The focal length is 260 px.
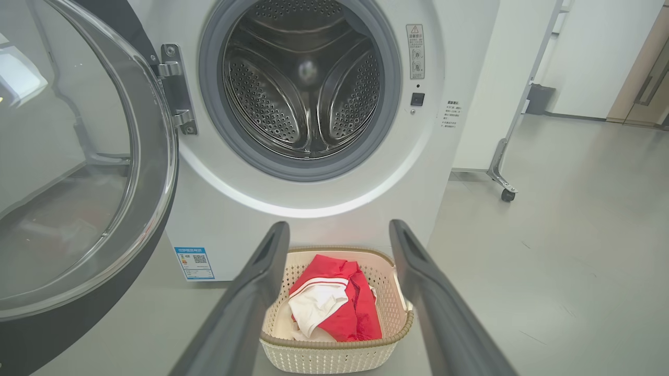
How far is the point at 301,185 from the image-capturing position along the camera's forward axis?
0.49m

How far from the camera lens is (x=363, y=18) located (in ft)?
1.22

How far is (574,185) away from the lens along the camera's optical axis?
1.21 m

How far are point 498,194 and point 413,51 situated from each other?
95.0cm

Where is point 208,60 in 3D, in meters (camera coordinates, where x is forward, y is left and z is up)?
(0.377, 0.191, 0.212)

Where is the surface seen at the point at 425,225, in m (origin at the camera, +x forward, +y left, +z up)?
(0.553, -0.194, -0.052)

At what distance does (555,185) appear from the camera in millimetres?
1203

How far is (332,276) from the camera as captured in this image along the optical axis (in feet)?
1.71

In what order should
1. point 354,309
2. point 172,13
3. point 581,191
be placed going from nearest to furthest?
point 172,13 < point 354,309 < point 581,191

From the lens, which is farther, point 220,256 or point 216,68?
point 220,256

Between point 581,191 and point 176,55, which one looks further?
point 581,191

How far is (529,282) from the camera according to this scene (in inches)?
27.82

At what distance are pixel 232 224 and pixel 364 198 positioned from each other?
27.3 centimetres

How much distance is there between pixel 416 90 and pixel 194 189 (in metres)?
0.43

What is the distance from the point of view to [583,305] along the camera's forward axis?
2.103 feet

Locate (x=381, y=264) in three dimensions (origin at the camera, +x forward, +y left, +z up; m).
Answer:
(0.558, -0.100, -0.137)

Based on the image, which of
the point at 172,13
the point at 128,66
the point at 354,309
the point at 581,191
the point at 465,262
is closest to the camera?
the point at 128,66

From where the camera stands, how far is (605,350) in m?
0.54

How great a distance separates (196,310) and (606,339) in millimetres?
944

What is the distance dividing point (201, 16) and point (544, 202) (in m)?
1.32

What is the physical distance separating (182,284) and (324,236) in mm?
374

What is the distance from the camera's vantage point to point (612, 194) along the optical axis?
1.16 m

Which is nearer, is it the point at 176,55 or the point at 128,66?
the point at 128,66
